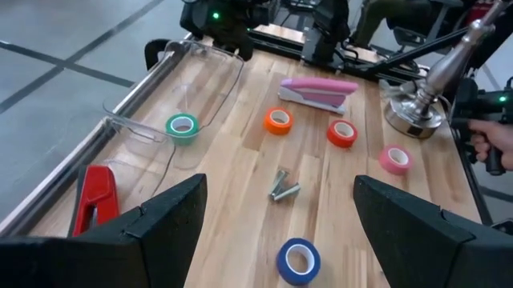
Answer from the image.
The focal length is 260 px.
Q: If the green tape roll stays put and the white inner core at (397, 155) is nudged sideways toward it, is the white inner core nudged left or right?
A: Left.
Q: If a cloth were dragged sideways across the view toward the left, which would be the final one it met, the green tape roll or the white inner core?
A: The green tape roll.
